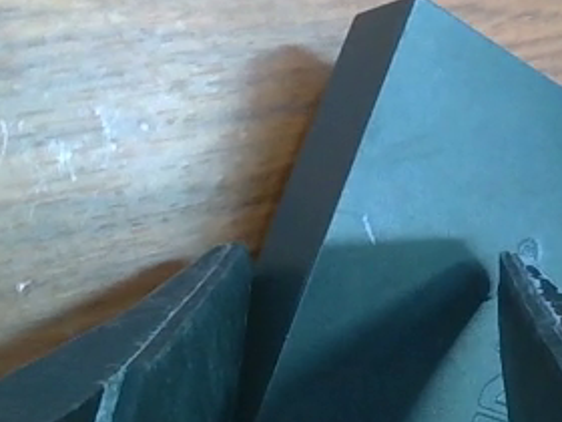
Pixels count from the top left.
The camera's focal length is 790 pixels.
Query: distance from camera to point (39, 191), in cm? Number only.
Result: 15.4
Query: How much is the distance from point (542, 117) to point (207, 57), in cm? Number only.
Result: 7.1
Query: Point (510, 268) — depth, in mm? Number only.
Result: 130
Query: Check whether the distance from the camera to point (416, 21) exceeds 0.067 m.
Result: Yes.
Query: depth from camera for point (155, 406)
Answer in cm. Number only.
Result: 9.6
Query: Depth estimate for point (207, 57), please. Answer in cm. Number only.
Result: 16.8
